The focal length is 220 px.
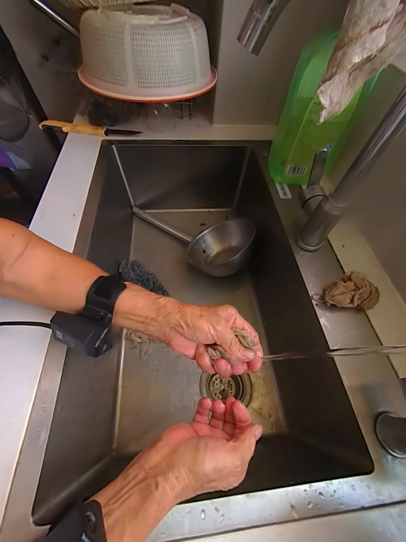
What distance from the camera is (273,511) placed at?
0.213m

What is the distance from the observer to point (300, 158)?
1.414 ft

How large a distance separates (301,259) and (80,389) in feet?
1.312

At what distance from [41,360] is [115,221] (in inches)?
19.97

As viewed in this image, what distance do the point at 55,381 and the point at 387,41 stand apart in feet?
1.514

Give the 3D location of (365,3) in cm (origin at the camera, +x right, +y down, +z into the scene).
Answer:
(10.1, -16.7, 13.5)

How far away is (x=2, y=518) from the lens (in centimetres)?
19.8

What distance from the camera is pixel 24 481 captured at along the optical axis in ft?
0.699

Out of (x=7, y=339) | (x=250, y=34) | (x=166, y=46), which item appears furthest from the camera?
(x=166, y=46)

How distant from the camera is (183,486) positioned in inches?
7.36

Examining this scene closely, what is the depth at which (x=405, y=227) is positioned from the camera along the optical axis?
34.8cm

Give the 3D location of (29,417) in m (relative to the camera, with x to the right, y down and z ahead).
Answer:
(-0.191, 0.161, 0.238)

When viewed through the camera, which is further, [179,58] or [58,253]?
[179,58]

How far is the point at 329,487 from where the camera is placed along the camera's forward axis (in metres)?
0.225

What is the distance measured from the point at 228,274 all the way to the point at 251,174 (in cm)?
37.5

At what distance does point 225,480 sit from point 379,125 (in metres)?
0.399

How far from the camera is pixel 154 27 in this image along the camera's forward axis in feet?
1.163

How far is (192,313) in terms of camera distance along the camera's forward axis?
25.4 centimetres

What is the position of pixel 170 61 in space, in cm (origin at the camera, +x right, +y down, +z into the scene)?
(-5.8, -37.5, 38.8)

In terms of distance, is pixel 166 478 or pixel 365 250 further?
pixel 365 250

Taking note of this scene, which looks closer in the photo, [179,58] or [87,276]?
[87,276]

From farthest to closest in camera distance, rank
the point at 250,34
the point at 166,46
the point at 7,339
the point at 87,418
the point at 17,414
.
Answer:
the point at 166,46 → the point at 87,418 → the point at 7,339 → the point at 17,414 → the point at 250,34

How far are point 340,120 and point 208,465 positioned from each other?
51.6 centimetres
